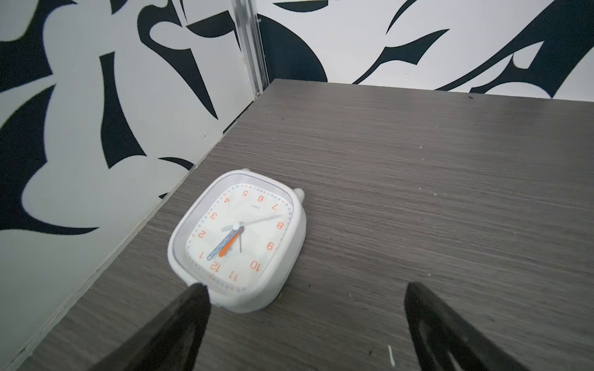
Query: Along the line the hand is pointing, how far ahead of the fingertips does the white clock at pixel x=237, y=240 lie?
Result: approx. 62 millimetres
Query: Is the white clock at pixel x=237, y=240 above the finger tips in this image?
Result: yes
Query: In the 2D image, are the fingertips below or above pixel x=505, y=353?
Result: above
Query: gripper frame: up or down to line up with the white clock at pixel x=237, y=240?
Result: down
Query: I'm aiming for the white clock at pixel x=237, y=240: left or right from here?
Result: left
